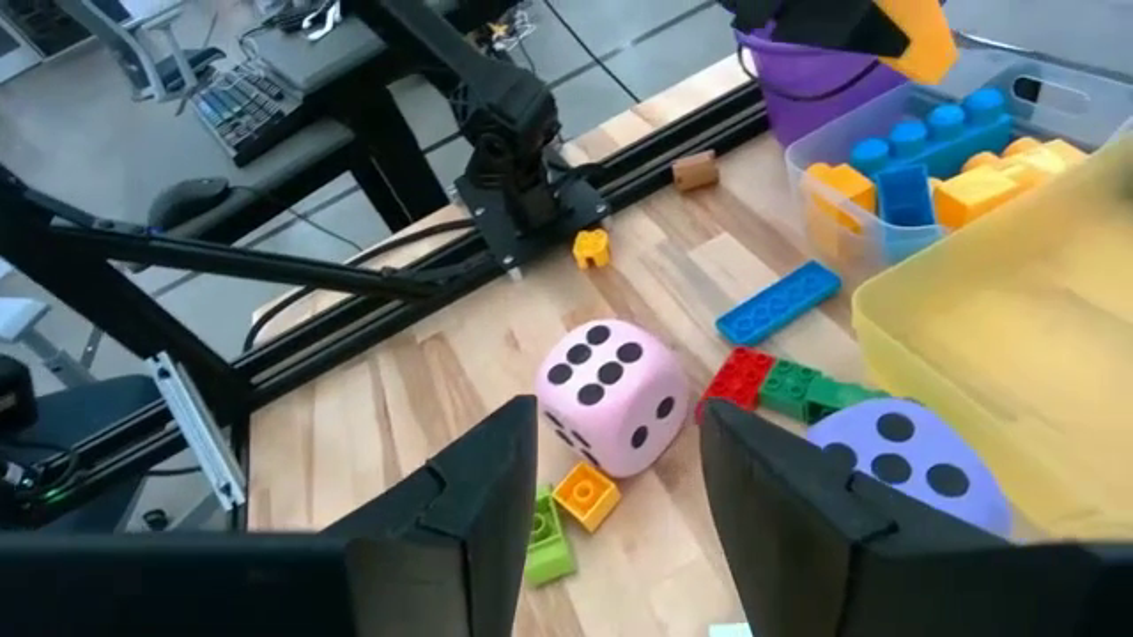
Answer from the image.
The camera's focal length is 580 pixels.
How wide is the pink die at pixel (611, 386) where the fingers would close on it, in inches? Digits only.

4.0

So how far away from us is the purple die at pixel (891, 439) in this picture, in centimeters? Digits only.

28.5

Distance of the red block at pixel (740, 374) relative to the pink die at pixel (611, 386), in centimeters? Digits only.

10.6

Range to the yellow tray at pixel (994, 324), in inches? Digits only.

15.4

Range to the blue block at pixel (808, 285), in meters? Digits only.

0.448

